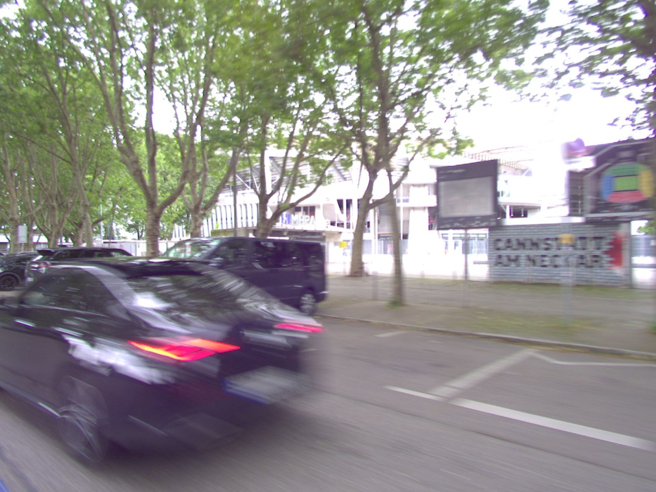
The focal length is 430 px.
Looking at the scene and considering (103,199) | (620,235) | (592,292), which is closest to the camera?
(592,292)

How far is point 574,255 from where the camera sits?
16954 millimetres

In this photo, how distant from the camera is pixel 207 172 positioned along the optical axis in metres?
28.9

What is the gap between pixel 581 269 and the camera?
16876 mm

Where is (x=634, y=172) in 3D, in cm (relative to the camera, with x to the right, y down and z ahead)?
(1057, -249, 1537)

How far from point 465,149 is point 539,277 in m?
11.6

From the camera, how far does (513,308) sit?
11.5m

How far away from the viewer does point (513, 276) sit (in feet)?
60.6

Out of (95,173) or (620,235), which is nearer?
(620,235)

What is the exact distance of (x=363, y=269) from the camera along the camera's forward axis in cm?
2104

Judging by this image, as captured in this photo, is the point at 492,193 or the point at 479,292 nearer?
the point at 479,292

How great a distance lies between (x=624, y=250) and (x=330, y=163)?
18.5 metres

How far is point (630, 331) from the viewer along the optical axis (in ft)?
27.5

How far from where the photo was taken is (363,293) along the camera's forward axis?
2089 cm

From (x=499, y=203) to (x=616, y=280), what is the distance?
498cm

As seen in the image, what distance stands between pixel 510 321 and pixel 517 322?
157 mm

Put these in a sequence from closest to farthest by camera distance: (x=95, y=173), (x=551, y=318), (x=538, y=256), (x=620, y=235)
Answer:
(x=551, y=318) → (x=620, y=235) → (x=538, y=256) → (x=95, y=173)

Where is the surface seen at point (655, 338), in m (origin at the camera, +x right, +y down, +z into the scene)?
(5.71, 1.57, 7.79)

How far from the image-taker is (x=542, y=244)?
58.2ft

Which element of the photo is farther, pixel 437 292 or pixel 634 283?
pixel 634 283

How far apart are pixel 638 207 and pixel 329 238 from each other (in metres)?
30.0

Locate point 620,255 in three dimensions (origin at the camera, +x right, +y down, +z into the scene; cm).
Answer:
(1058, 34, 1613)

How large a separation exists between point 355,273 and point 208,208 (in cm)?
1402
